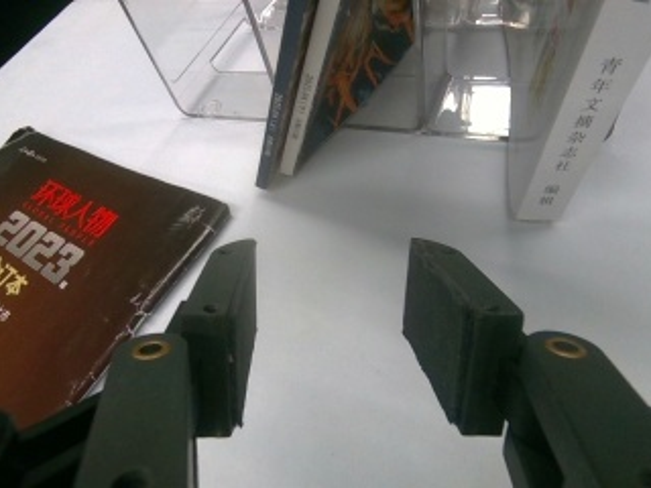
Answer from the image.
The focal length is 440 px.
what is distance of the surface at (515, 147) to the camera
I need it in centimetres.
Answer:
19.7 cm.
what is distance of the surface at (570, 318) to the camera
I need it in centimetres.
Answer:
16.3 cm.
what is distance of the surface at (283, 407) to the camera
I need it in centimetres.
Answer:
16.2 cm.
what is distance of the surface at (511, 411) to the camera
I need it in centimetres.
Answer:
7.3 cm.
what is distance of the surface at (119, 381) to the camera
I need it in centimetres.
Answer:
6.0 cm.
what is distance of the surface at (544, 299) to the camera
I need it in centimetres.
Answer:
16.8 cm.
